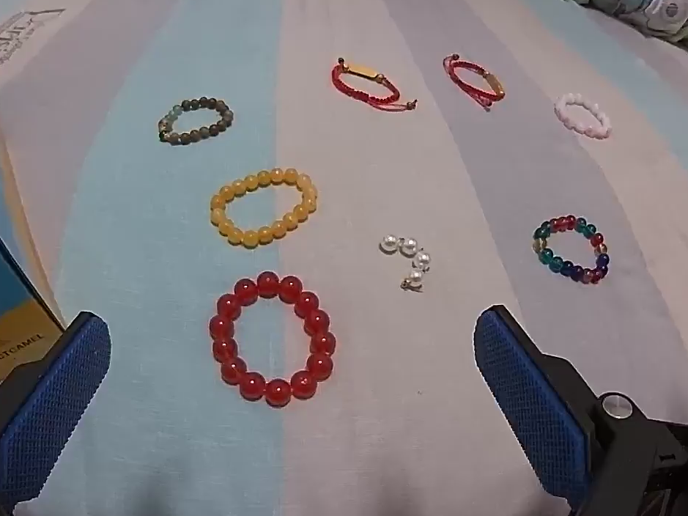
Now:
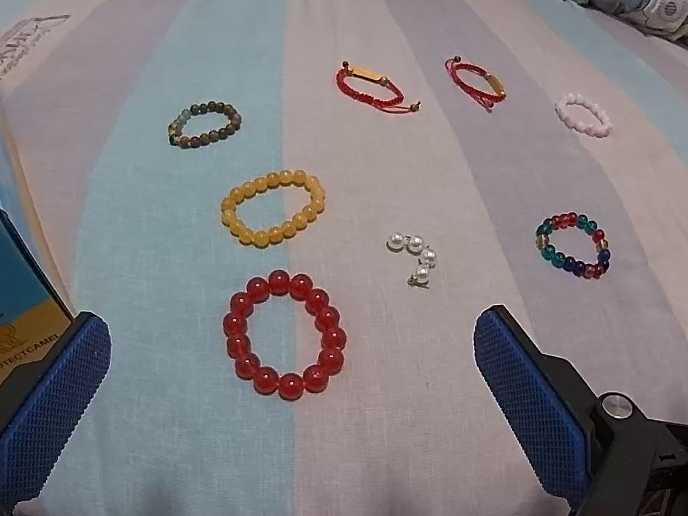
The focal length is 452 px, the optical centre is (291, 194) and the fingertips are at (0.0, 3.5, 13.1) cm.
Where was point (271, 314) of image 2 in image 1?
[259, 317]
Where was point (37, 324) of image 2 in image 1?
[18, 324]
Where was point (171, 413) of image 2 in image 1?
[157, 418]
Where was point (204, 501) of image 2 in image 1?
[190, 507]
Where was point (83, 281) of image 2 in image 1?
[70, 281]
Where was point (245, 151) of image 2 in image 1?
[236, 148]
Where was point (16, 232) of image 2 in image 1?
out of view
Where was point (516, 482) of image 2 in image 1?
[512, 490]
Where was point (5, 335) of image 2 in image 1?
out of view
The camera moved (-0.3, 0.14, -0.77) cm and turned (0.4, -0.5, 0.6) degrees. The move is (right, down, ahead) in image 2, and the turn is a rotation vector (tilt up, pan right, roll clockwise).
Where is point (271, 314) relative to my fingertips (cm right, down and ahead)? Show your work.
In image 1: (259, 317)
Lens distortion: small
Corrected for the turn = (259, 317) rotated by (-0.4, 0.5, -0.6) degrees = (264, 321)
Shift in x = 264 - 271 = -7 px, too small to triangulate
Depth by eye ≈ 25.7 cm
Right of the camera ≈ -1.2 cm
Down from the camera ≈ 7.0 cm
From the fingertips = (right, down, depth) - fingertips = (-1.2, 7.0, 25.7) - (0.0, 3.5, 13.1) = (-1.2, 3.5, 12.6) cm
Between the fingers? no
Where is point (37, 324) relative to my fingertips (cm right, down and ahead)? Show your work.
In image 1: (18, 324)
Lens distortion: too large to triangulate
Depth by eye ≈ 20.1 cm
Right of the camera ≈ -13.3 cm
Down from the camera ≈ 6.8 cm
From the fingertips = (right, down, depth) - fingertips = (-13.3, 6.8, 20.1) - (0.0, 3.5, 13.1) = (-13.3, 3.3, 7.0) cm
Between the fingers? no
